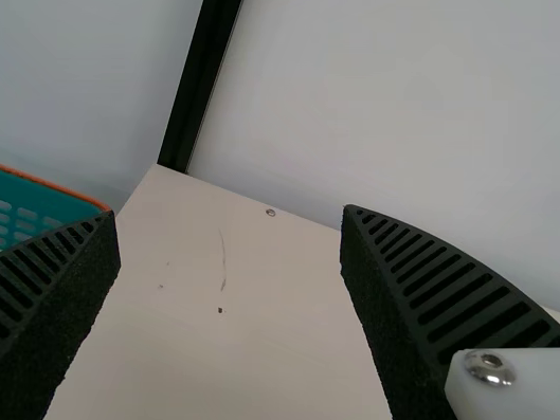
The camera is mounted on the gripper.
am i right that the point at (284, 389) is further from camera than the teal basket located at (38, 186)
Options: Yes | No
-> No
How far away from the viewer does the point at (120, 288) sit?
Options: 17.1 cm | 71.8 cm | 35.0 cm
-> 35.0 cm
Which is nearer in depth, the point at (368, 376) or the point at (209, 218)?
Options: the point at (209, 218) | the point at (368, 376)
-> the point at (368, 376)
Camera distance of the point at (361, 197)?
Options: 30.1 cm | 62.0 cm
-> 62.0 cm
